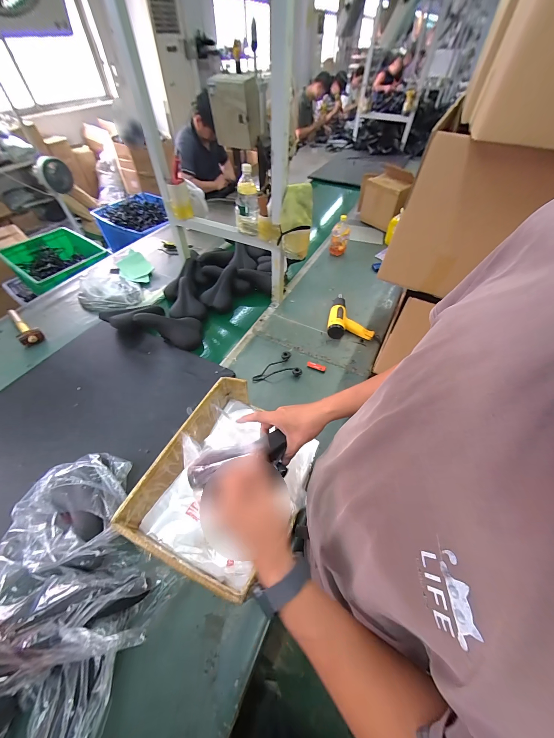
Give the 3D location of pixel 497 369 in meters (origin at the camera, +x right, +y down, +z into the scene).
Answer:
(0.155, 0.000, 0.186)

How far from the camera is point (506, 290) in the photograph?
0.225 m

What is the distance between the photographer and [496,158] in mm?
513

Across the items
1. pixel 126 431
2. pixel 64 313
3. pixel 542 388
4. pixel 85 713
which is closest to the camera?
pixel 542 388

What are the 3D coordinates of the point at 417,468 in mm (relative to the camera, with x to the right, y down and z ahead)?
(114, 81, 215)

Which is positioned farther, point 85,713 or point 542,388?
point 85,713

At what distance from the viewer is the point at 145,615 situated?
1.824ft

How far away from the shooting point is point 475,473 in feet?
0.553

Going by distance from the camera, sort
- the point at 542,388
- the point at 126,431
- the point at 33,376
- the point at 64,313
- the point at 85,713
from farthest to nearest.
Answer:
the point at 64,313, the point at 33,376, the point at 126,431, the point at 85,713, the point at 542,388

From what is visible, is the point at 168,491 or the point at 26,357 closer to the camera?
the point at 168,491

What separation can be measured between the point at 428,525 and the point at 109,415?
96.3 cm

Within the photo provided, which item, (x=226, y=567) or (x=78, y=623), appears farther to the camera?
(x=226, y=567)

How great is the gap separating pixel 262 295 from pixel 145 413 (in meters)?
0.830

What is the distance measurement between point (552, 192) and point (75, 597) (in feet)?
3.899

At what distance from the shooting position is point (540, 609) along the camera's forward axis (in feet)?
0.419

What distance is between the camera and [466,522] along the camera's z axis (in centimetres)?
16.5

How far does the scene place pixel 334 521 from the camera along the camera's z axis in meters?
0.327

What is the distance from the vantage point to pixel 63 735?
1.379ft

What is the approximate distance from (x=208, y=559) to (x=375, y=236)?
2.078 meters

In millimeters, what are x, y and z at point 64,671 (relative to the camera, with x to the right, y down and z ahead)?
(-384, 547, 476)

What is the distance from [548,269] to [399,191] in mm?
1832

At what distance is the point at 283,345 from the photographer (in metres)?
1.115

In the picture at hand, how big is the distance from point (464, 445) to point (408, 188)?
6.313ft
